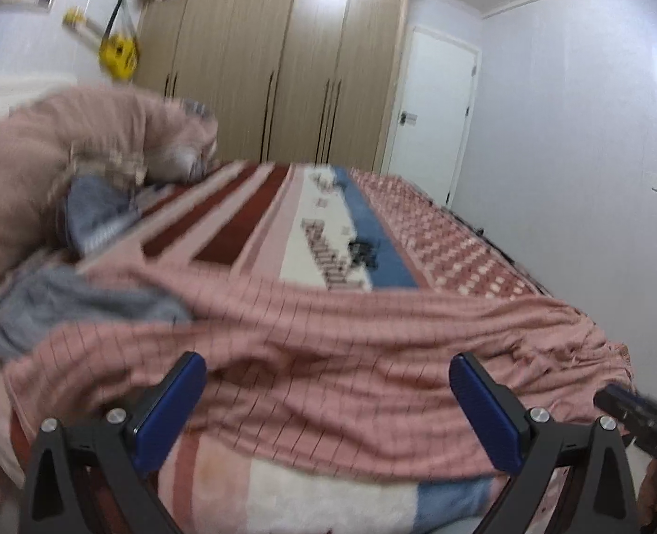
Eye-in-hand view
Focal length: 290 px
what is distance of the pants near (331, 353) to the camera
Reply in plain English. The estimated depth of the pants near (331, 353) from the camera is 26.6 cm.
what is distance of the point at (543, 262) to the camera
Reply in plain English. The estimated depth of the point at (543, 262) from the camera is 159.3 cm.
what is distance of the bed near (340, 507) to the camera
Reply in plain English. The estimated depth of the bed near (340, 507) from the camera is 15.6 cm.
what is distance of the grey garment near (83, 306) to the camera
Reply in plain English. The estimated depth of the grey garment near (83, 306) from the camera is 21.5 cm.
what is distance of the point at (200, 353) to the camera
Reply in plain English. The estimated depth of the point at (200, 353) from the camera is 19.6 cm.
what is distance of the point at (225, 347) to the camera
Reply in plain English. The estimated depth of the point at (225, 347) from the camera is 20.6 cm.
